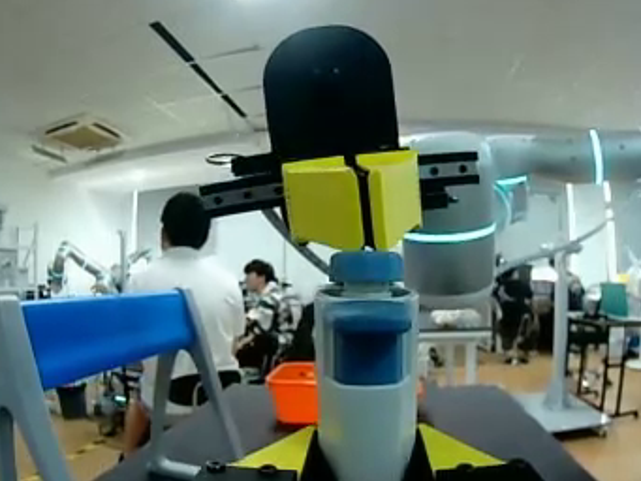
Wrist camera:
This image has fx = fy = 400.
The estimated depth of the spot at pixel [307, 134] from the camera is 0.2 meters.
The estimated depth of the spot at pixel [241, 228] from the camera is 5.9 meters.
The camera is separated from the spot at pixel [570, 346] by 2.9 meters.
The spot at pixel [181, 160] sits 4.8 meters from the camera.
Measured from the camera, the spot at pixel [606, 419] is 1.8 meters away.
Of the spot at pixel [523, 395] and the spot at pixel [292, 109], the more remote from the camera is the spot at pixel [523, 395].
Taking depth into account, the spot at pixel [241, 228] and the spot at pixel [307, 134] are 5.8 meters apart.
